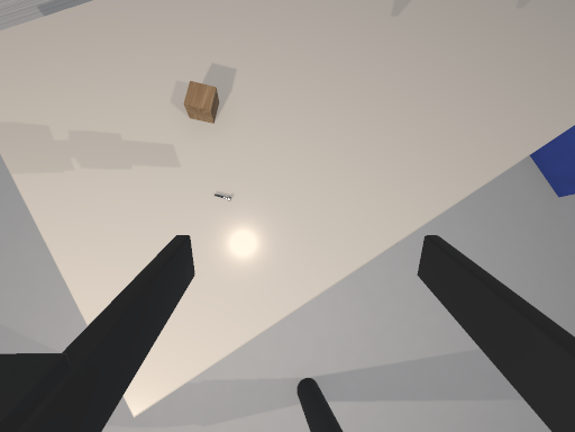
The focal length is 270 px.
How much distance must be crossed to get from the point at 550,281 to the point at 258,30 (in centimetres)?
173.1

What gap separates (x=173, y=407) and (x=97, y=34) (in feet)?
3.866

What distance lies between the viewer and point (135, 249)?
32.8 centimetres

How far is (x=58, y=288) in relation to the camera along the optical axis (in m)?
1.020

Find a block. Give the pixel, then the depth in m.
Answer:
(201, 101), 0.336 m

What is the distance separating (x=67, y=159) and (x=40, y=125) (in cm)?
5.7

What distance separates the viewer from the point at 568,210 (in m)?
1.394

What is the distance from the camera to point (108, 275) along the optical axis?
1.046ft

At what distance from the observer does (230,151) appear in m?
0.365

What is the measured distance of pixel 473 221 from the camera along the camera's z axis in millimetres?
1309

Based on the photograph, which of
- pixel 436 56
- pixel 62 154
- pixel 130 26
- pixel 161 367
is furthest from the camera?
pixel 436 56

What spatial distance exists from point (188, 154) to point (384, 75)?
1.068ft

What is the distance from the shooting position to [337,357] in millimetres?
1115

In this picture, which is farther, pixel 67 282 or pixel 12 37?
pixel 12 37

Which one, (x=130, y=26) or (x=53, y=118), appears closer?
(x=53, y=118)

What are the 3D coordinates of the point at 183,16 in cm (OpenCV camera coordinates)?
(-15.3, -29.3, 39.0)

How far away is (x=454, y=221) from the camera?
129.5cm

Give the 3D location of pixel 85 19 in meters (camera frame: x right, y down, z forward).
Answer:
(-0.281, -0.273, 0.369)
